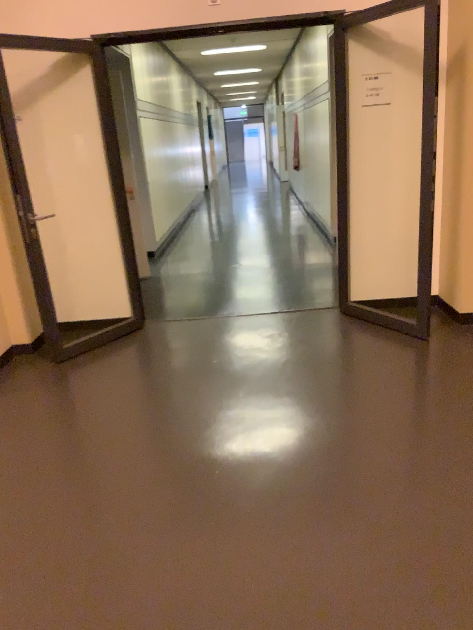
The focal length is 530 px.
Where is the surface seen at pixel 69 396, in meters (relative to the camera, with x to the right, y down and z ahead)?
(-1.03, 0.55, 3.27)

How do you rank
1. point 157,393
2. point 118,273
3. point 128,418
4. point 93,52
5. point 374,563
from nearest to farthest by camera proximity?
point 374,563
point 128,418
point 157,393
point 93,52
point 118,273

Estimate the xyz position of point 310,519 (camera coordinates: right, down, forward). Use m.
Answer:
(0.29, 0.83, 2.07)

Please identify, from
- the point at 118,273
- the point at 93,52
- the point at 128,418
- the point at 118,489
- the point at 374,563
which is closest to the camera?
the point at 374,563

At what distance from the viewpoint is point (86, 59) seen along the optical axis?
3.79 m

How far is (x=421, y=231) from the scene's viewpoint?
11.4 feet

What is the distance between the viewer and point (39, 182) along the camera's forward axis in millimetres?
4094

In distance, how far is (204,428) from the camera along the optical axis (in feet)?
9.19

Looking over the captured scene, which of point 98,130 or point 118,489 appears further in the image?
point 98,130

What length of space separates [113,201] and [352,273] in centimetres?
198

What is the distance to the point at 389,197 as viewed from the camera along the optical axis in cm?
407

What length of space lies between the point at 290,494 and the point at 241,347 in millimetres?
1693

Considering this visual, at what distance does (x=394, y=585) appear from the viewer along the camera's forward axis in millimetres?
1745

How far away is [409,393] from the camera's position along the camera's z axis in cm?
296

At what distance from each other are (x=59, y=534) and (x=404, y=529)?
135 centimetres

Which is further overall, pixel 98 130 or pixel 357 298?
pixel 357 298

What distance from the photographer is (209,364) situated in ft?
11.8

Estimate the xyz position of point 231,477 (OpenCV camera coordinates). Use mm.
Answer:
(-17, 762, 2367)

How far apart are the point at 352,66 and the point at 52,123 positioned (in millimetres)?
2246

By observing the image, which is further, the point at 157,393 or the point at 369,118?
the point at 369,118

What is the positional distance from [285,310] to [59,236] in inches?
77.2

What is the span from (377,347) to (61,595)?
8.20 ft

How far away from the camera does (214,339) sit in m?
4.00
